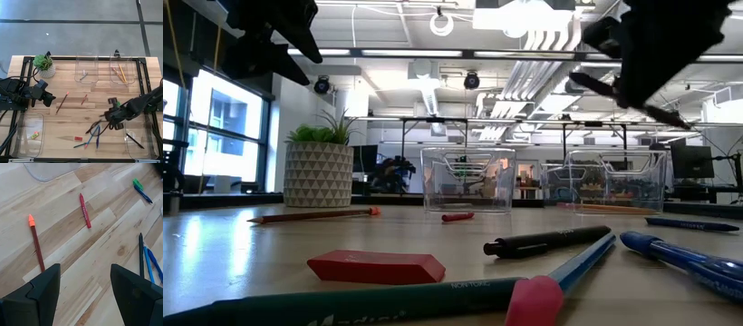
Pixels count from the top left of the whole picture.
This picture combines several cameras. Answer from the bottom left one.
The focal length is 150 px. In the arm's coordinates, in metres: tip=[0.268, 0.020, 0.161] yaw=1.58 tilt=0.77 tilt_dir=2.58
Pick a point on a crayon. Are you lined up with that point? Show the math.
Crayon: at (84, 209)
Spot straight below the gripper: (34, 281)
Offset right in the image ≈ 0.105 m
Offset up in the image ≈ 0.165 m
Image right, in the arm's axes = (cos(yaw), sin(yaw)) = (cos(1.58), sin(1.58)) = (-0.009, 1.000)
Image up, in the arm's axes = (-sin(yaw), cos(yaw)) = (-1.000, -0.009)
Move = offset right * image right + offset up * image up = 0.105 * (-0.009, 1.000) + 0.165 * (-1.000, -0.009) = (-0.166, 0.104) m
Goal = tip + move = (0.268, 0.020) + (-0.166, 0.104) = (0.102, 0.124) m
Length of the move = sqrt((-0.166)^2 + 0.104^2) = 0.196 m
Lined up (within 0.02 m)? 0.196 >= 0.02, so no
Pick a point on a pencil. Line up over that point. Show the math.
Pencil: at (36, 242)
Spot straight below the gripper: (34, 281)
Offset right in the image ≈ -0.002 m
Offset up in the image ≈ 0.070 m
Image right, in the arm's axes = (cos(yaw), sin(yaw)) = (cos(1.58), sin(1.58)) = (-0.009, 1.000)
Image up, in the arm's axes = (-sin(yaw), cos(yaw)) = (-1.000, -0.009)
Move = offset right * image right + offset up * image up = -0.002 * (-0.009, 1.000) + 0.070 * (-1.000, -0.009) = (-0.070, -0.003) m
Goal = tip + move = (0.268, 0.020) + (-0.070, -0.003) = (0.198, 0.017) m
Length of the move = sqrt((-0.070)^2 + (-0.003)^2) = 0.070 m
Already lined up (within 0.02 m)? 0.070 >= 0.02, so no
